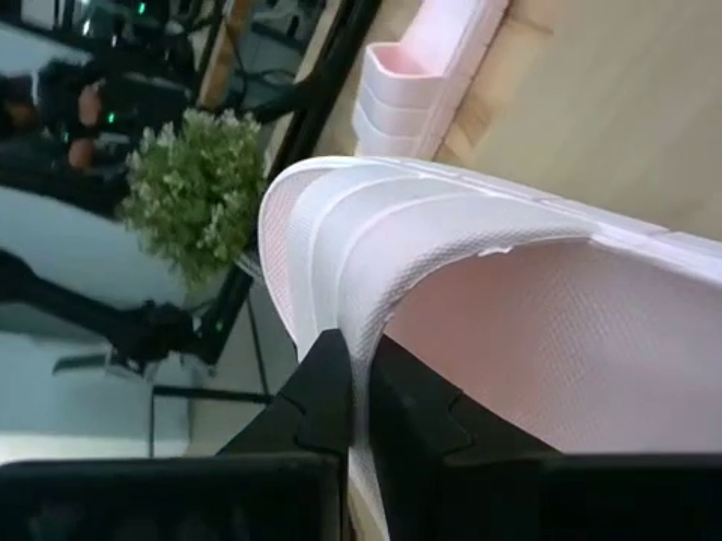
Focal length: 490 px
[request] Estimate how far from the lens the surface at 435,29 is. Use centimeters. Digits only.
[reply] 39.3
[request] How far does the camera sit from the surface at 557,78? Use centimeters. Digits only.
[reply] 25.5
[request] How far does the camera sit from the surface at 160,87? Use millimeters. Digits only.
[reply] 1758
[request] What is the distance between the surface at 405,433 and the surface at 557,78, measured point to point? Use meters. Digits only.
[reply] 0.240
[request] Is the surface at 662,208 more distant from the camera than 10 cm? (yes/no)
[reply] yes
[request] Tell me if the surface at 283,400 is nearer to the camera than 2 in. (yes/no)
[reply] no
